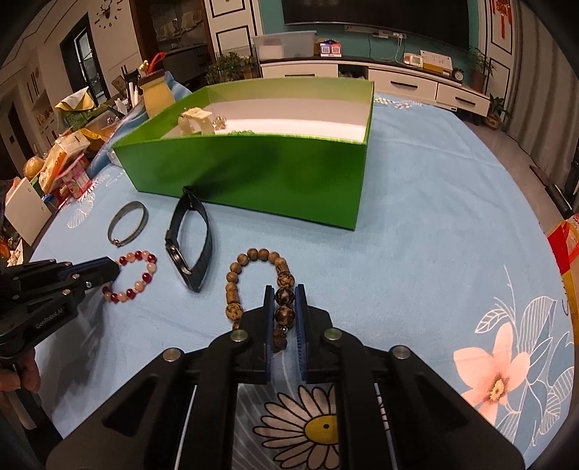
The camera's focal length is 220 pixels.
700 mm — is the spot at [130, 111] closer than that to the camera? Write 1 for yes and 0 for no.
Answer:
1
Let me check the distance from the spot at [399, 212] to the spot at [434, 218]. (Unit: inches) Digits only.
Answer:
1.4
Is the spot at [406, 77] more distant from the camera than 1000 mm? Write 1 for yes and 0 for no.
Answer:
1
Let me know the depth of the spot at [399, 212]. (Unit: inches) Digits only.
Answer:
6.9
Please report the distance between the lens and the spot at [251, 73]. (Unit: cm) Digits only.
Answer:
155.7
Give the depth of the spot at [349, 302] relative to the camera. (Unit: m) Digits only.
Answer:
0.133
